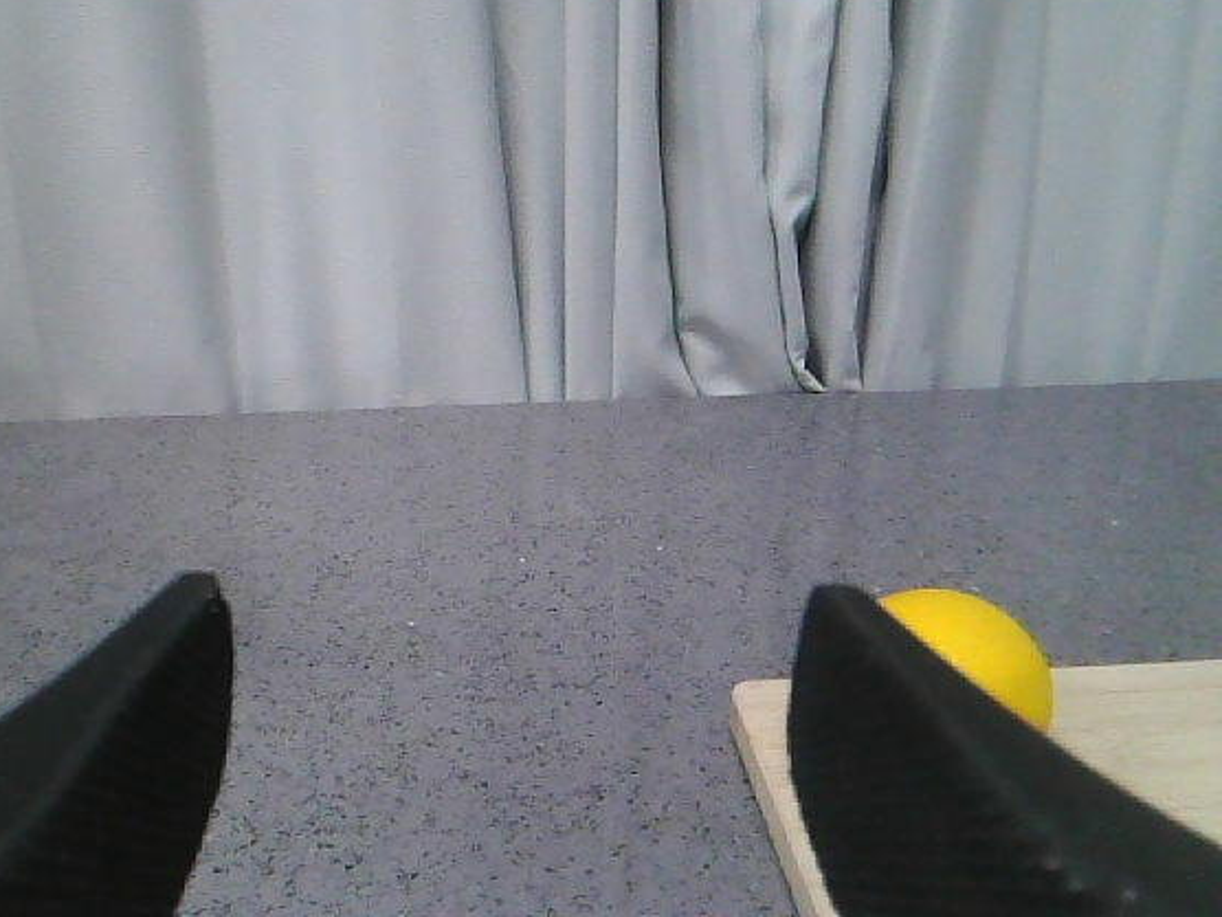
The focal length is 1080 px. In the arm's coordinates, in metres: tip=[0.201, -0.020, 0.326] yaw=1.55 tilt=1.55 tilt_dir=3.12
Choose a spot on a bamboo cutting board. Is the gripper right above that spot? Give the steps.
Bamboo cutting board: at (1141, 720)
Where the gripper would land: below the image
Gap right in the image ≈ 0.233 m
Gap up in the image ≈ 0.229 m
Image right, in the arm's axes = (cos(yaw), sin(yaw)) = (cos(1.55), sin(1.55)) = (0.021, 1.000)
Image up, in the arm's axes = (-sin(yaw), cos(yaw)) = (-1.000, 0.021)
Move = gap right × image right + gap up × image up = 0.233 × (0.021, 1.000) + 0.229 × (-1.000, 0.021) = (-0.224, 0.238) m
Target = tip + move = (0.201, -0.020) + (-0.224, 0.238) = (-0.023, 0.218) m
Distance to move = √((-0.224)² + 0.238²) = 0.327 m
Lined up (within 0.02 m)? 0.327 ≥ 0.02, so no
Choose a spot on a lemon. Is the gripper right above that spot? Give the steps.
Lemon: at (961, 625)
Where the gripper would land: below the image
Gap right in the image ≈ 0.147 m
Gap up in the image ≈ 0.202 m
Image right, in the arm's axes = (cos(yaw), sin(yaw)) = (cos(1.55), sin(1.55)) = (0.021, 1.000)
Image up, in the arm's axes = (-sin(yaw), cos(yaw)) = (-1.000, 0.021)
Move = gap right × image right + gap up × image up = 0.147 × (0.021, 1.000) + 0.202 × (-1.000, 0.021) = (-0.199, 0.151) m
Target = tip + move = (0.201, -0.020) + (-0.199, 0.151) = (0.002, 0.131) m
Distance to move = √((-0.199)² + 0.151²) = 0.250 m
Lined up (within 0.02 m)? 0.250 ≥ 0.02, so no
